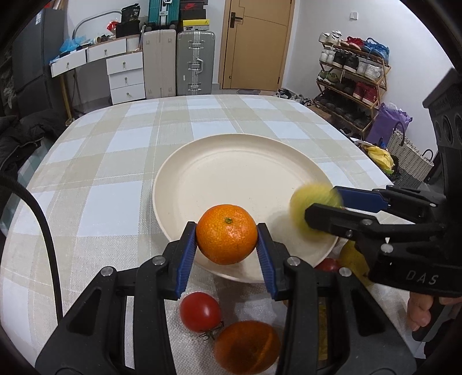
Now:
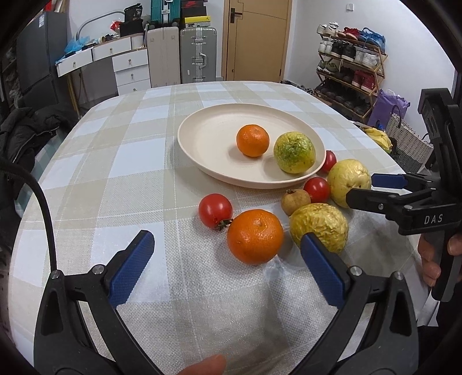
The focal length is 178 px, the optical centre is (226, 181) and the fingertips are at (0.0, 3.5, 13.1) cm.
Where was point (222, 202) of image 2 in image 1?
[208, 305]
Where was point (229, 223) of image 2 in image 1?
[216, 328]
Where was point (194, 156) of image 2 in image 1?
[171, 220]
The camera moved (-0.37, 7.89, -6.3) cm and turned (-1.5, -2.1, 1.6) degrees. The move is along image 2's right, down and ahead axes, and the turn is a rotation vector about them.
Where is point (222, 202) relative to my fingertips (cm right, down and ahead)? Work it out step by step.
Same point in image 1: (208, 305)
Lens distortion: too large to triangulate
Depth ≈ 18.3 cm
Right of the camera = (x - centre x) × depth / focal length = (222 - 226) × 18.3 / 178 = -0.4 cm
Down from the camera = (y - centre y) × depth / focal length = (202 - 181) × 18.3 / 178 = 2.2 cm
From the fingertips = (right, down, depth) - fingertips = (-0.4, 2.2, 18.3) - (0.0, 3.5, 13.1) = (-0.4, -1.3, 5.2) cm
Would closing now pinch that exact spot? no
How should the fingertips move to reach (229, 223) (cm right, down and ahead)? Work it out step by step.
Same point in image 1: (216, 328)
Lens distortion: too large to triangulate
Depth ≈ 18.1 cm
Right of the camera ≈ 0.2 cm
Down from the camera ≈ 4.4 cm
From the fingertips = (right, down, depth) - fingertips = (0.2, 4.4, 18.1) - (0.0, 3.5, 13.1) = (0.2, 0.9, 5.0) cm
Would closing now pinch that exact spot? no
